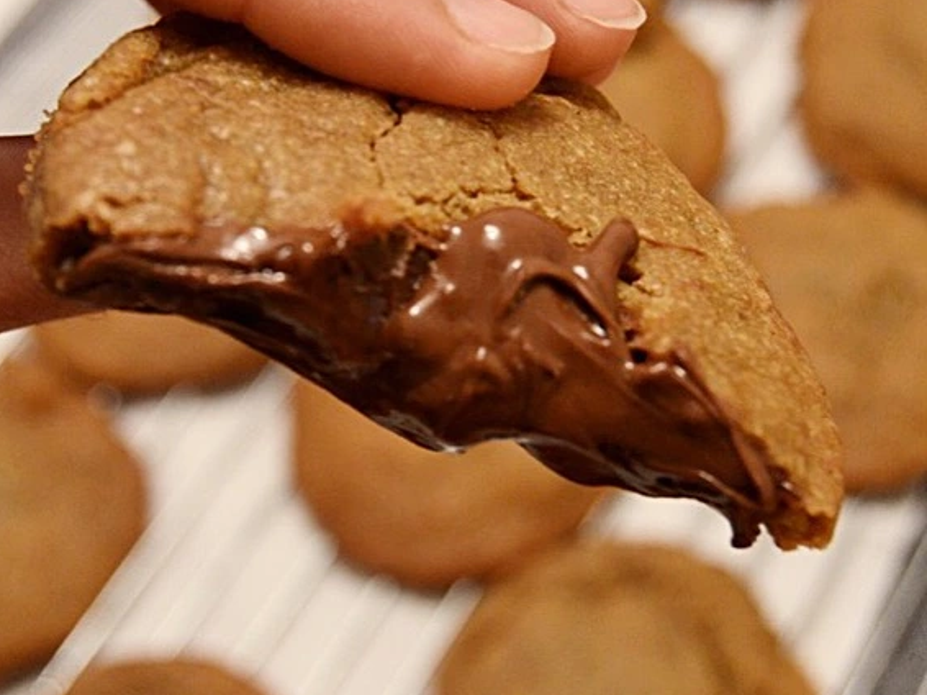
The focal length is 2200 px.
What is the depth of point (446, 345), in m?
0.19
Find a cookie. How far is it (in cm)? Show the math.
Position in the image: (439, 268)
Edge pixels: (53, 117), (832, 425)
Size in the image = √((832 − 53)² + (425 − 117)²) = 838 px
Physical size ≈ 7.2 cm
Distance = focal length × physical size / size in the image = 2200 × 7.2 / 838 = 18.9 cm
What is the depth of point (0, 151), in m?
0.24
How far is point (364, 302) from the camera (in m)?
0.19
